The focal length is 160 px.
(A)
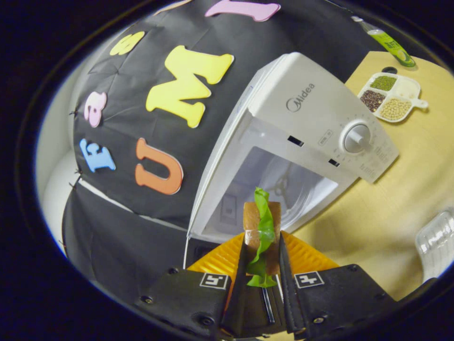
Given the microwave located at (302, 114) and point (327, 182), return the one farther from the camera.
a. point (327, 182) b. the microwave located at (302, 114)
a
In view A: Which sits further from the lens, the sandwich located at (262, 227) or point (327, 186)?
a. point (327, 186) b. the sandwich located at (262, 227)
a
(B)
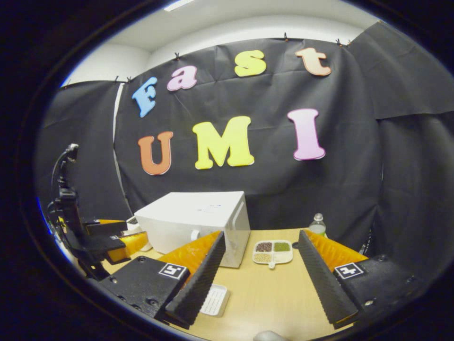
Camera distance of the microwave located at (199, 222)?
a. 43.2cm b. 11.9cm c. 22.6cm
a
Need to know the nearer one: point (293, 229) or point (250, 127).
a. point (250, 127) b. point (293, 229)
b
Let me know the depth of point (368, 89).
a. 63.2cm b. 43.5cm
b
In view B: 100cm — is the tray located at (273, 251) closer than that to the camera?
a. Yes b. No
a
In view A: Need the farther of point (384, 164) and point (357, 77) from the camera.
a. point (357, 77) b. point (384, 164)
a
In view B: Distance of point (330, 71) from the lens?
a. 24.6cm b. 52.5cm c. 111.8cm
b
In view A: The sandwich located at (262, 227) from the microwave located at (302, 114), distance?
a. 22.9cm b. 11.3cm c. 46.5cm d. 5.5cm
b
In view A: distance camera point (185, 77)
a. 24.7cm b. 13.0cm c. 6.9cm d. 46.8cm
d
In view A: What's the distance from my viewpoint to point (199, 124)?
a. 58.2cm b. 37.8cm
a
